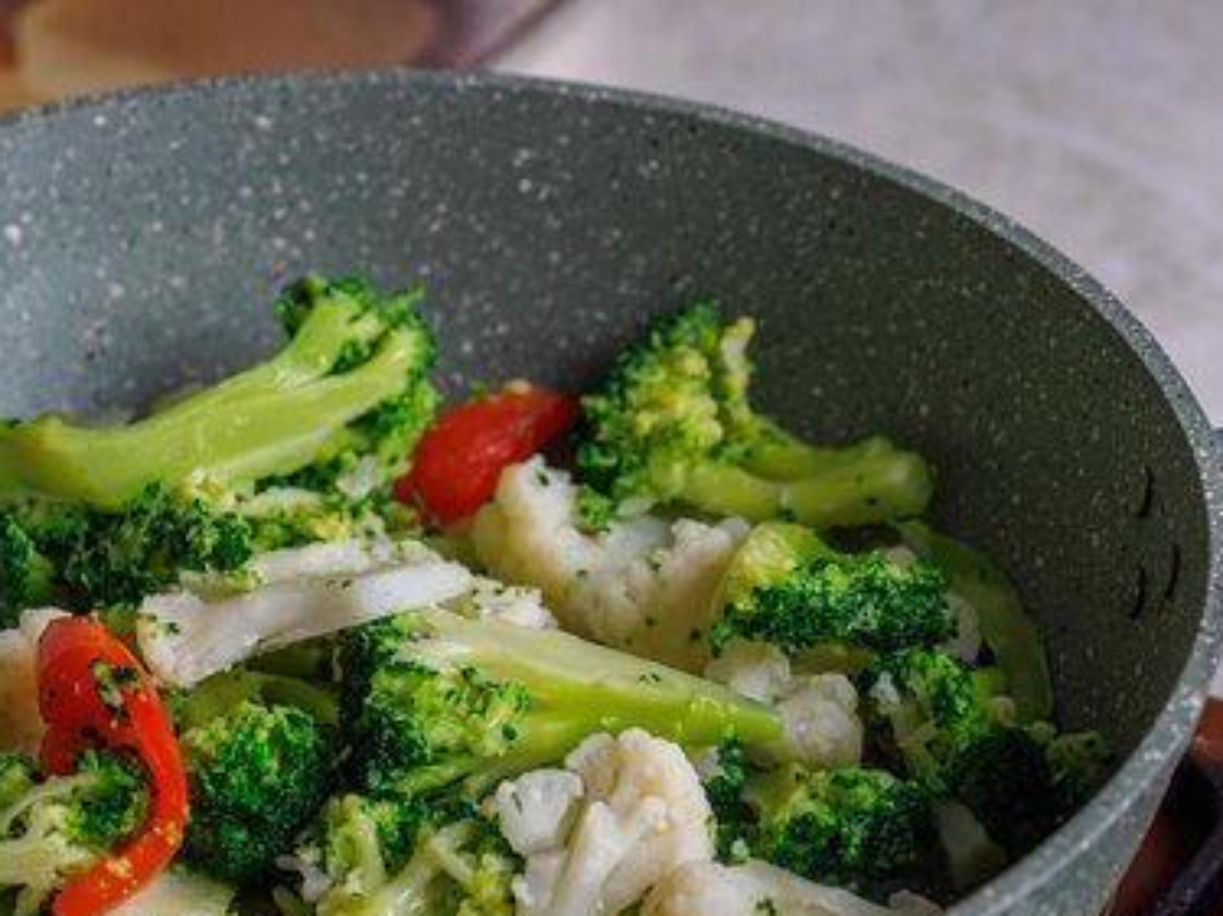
Along the viewing direction, how far away is the green vegetable @ (242, 412)? Use a full sentence.
The camera sees the green vegetable @ (242, 412) at a depth of 0.620 m.

How much is the distance from the red pepper slice @ (119, 722) to the green vegetable @ (242, 412)? Use a full sentence.
The red pepper slice @ (119, 722) and the green vegetable @ (242, 412) are 0.085 m apart.

how long is the white cauliflower piece @ (288, 604) actually, not in the image
Use a full sentence.
Taking its longest dimension, the white cauliflower piece @ (288, 604) measures about 0.054 m.

